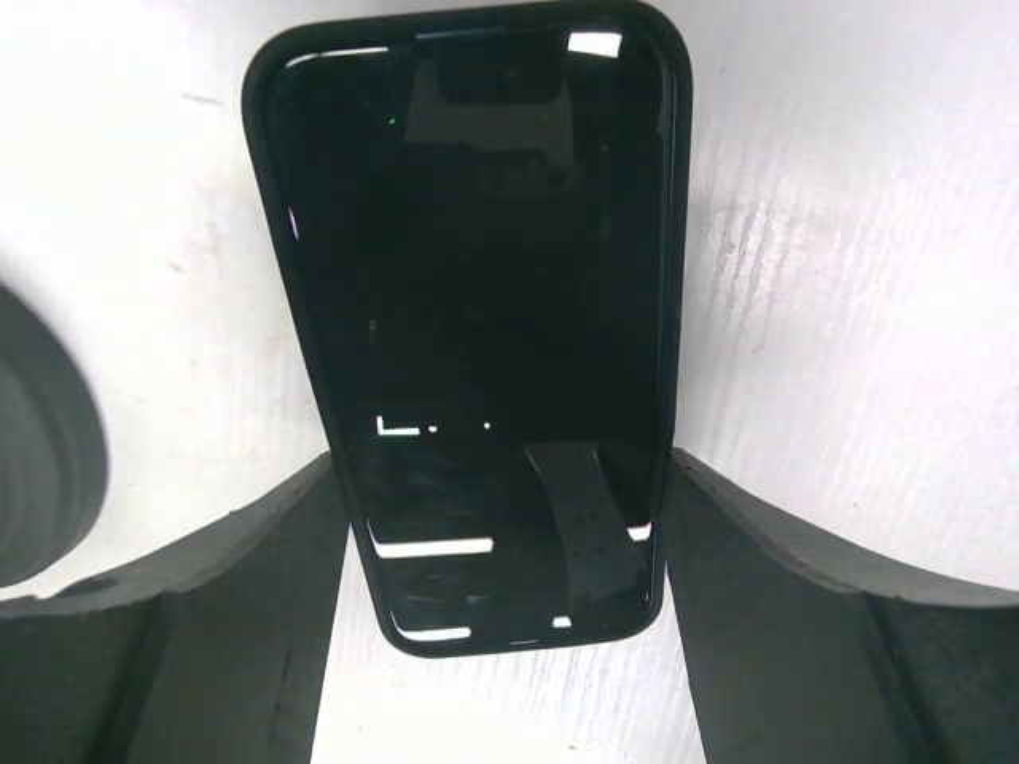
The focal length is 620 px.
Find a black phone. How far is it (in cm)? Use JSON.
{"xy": [472, 171], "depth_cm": 10.8}
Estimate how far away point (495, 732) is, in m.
0.211
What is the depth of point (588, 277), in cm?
11.9
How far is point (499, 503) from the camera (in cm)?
14.1
